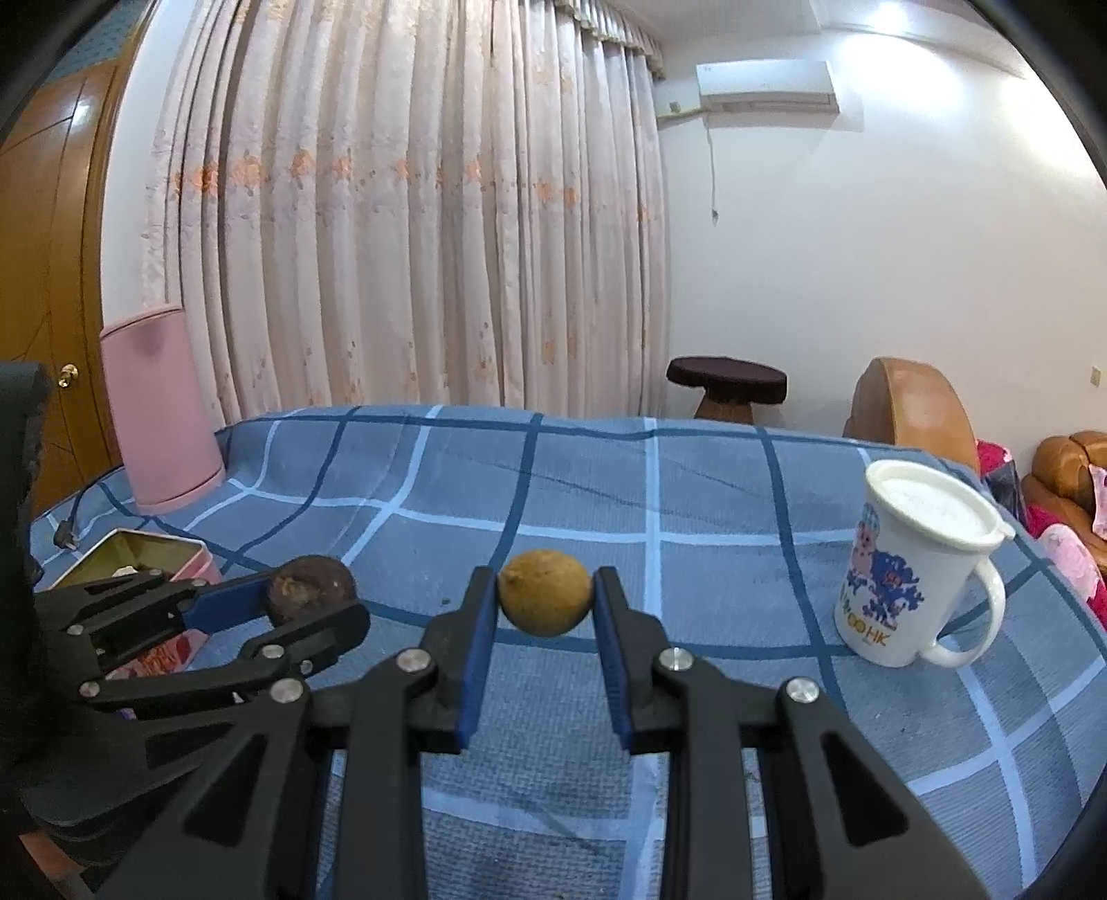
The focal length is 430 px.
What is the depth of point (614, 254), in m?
1.892
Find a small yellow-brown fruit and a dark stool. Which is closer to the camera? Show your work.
Small yellow-brown fruit: pixel (546, 592), depth ≈ 10.6 cm
Dark stool: pixel (727, 388), depth ≈ 178.3 cm
Comparison: 10.6 < 178.3
Closer: small yellow-brown fruit
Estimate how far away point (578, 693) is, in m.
0.181
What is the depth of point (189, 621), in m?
0.108
